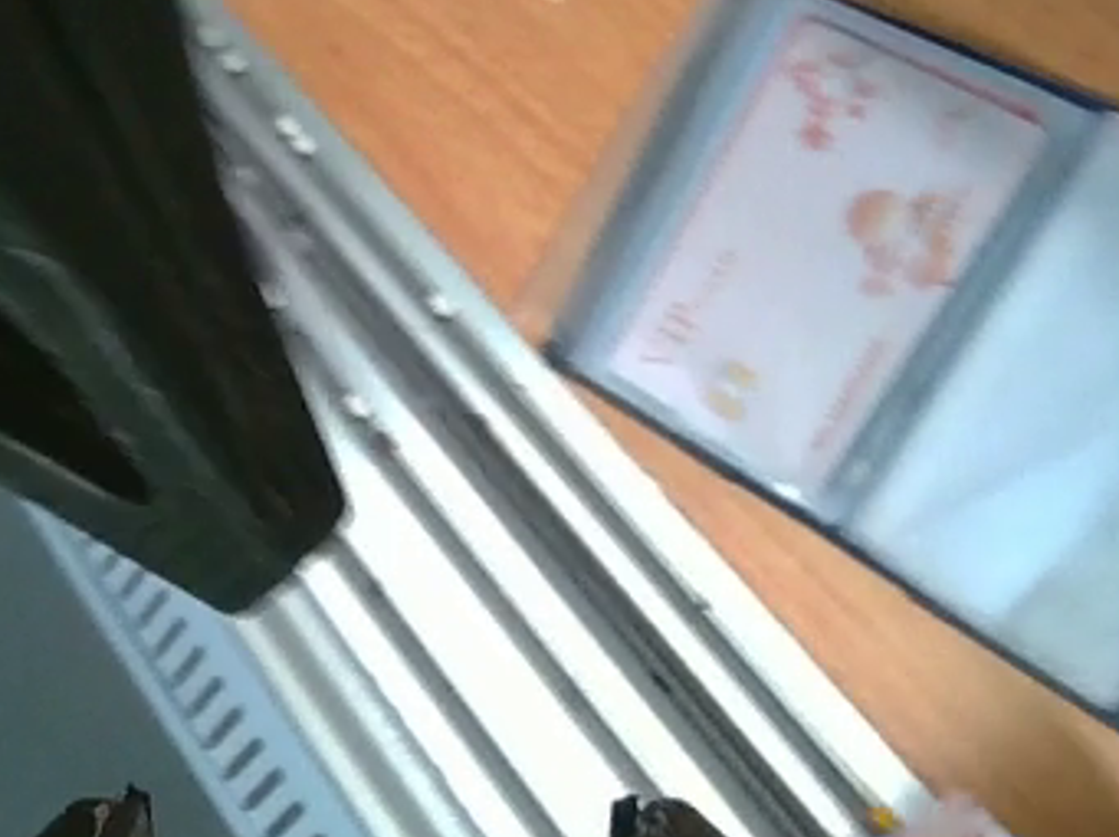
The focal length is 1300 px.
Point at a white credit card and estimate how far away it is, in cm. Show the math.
Position in the image: (864, 175)
Edge pixels: (701, 440), (928, 67)
Size in pixels = sqrt((928 - 701)**2 + (440 - 67)**2) = 437 px
Actual size ~ 8.8 cm
Depth = focal length * actual size / size in pixels = 1300 * 8.8 / 437 = 26.2 cm
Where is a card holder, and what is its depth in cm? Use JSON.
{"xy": [1091, 372], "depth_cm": 23.9}
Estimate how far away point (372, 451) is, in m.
0.354
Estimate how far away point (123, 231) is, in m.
0.114
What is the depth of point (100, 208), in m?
0.112
